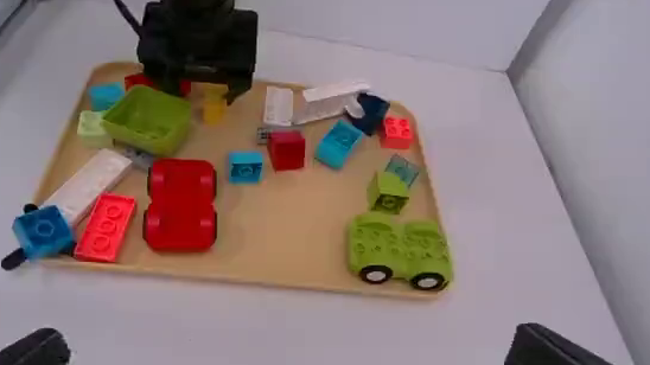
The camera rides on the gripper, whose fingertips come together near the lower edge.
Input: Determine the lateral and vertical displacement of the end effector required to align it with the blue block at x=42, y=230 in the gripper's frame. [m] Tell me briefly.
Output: Shift 0.195 m left and 0.121 m down.
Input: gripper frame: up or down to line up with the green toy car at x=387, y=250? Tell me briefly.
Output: You'd move down.
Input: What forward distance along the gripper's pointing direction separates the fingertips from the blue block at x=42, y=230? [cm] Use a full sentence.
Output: Counting only the direction the gripper points, the blue block at x=42, y=230 is ahead of the jaw tips by 24.0 cm.
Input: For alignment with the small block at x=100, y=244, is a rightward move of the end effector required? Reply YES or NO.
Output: NO
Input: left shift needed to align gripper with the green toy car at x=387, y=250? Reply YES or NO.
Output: NO
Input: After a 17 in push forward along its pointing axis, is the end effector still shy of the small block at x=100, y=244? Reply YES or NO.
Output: NO
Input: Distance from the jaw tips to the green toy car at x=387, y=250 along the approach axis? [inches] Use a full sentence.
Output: Counting only the direction the gripper points, the green toy car at x=387, y=250 is ahead of the jaw tips by 10.9 in.
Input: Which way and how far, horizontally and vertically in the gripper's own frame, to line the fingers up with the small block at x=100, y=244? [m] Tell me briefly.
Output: Shift 0.155 m left and 0.139 m down.
